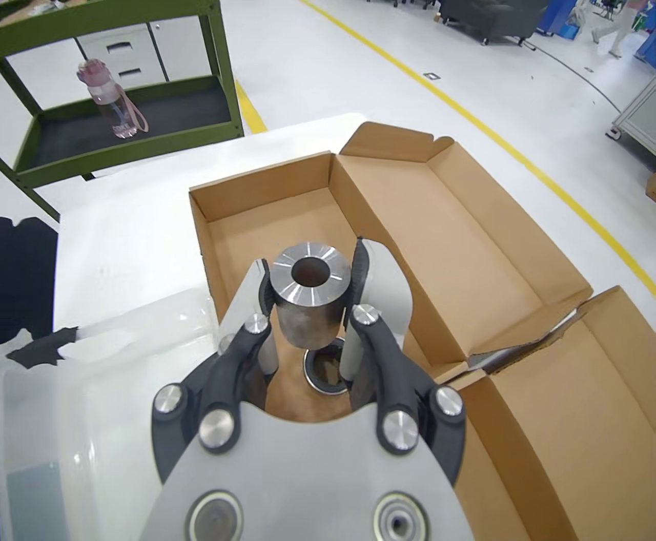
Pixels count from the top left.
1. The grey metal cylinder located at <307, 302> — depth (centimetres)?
About 10.8 cm.
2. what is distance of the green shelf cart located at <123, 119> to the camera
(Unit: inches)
Around 28.9 in.
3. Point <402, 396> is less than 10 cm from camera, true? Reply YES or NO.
YES
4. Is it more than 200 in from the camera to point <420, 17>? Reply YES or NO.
NO
